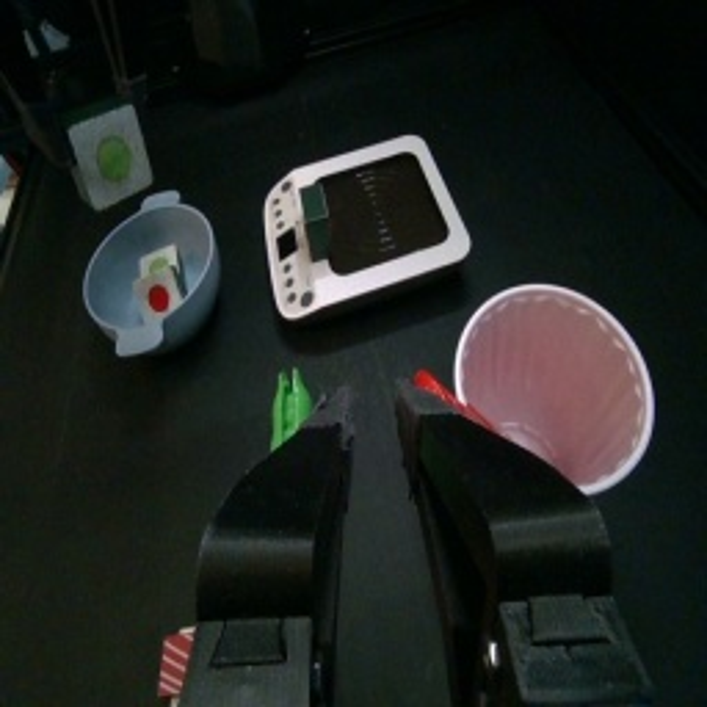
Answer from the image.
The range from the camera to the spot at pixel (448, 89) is 56 centimeters.
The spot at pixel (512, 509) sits 8 centimeters from the camera.
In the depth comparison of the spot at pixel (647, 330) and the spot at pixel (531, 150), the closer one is the spot at pixel (647, 330).
